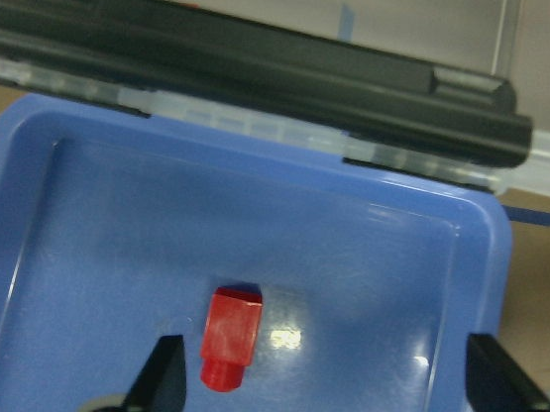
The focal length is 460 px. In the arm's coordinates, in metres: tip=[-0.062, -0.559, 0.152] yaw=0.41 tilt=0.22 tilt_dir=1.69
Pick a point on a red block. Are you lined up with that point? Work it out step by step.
Red block: at (235, 312)
Spot straight below the gripper: (297, 284)
Gap right in the image: about -0.041 m
Gap up in the image: about -0.013 m
Image right, in the arm's axes = (cos(yaw), sin(yaw)) = (cos(0.41), sin(0.41)) = (0.917, 0.399)
Image up, in the arm's axes = (-sin(yaw), cos(yaw)) = (-0.399, 0.917)
Move = gap right * image right + gap up * image up = -0.041 * (0.917, 0.399) + (-0.013) * (-0.399, 0.917) = (-0.032, -0.028) m
Target = tip + move = (-0.062, -0.559) + (-0.032, -0.028) = (-0.094, -0.587) m
Length of the move = sqrt((-0.032)^2 + (-0.028)^2) = 0.043 m
Lined up (within 0.02 m)? 0.043 >= 0.02, so no
